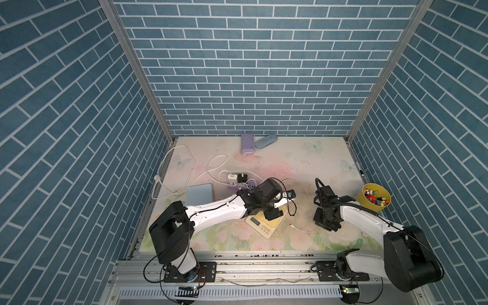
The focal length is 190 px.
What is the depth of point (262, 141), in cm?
119.4
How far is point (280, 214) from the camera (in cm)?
71.7
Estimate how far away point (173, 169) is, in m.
1.087
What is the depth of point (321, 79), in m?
0.960
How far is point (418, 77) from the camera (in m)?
0.754
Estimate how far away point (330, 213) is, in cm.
66.9
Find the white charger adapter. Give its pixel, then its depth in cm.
(233, 178), 93.9 cm
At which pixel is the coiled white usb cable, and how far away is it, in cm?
(231, 174), 92.5 cm
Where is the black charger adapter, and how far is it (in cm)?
(241, 179), 95.0 cm
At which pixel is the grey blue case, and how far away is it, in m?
(269, 140), 1.198 m
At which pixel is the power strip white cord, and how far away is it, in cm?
(190, 181), 101.7 cm
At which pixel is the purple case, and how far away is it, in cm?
(247, 143), 117.6 cm
